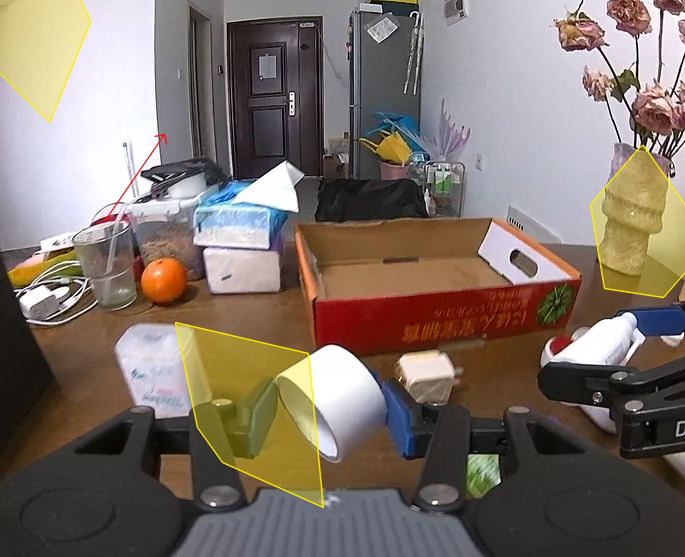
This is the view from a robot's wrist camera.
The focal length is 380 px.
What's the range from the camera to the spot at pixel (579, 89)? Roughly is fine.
about 960 mm
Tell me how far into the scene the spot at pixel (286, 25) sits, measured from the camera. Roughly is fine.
about 3821 mm
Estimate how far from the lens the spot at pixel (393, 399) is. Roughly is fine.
about 124 mm
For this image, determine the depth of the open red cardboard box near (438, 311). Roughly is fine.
about 360 mm
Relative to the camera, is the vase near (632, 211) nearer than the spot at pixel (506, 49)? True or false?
true
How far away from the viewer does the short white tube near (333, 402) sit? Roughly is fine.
about 124 mm
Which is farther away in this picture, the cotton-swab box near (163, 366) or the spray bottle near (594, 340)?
the cotton-swab box
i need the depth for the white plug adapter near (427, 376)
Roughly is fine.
about 290 mm
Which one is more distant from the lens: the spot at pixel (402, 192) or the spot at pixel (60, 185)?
the spot at pixel (60, 185)
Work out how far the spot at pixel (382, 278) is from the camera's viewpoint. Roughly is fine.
about 529 mm
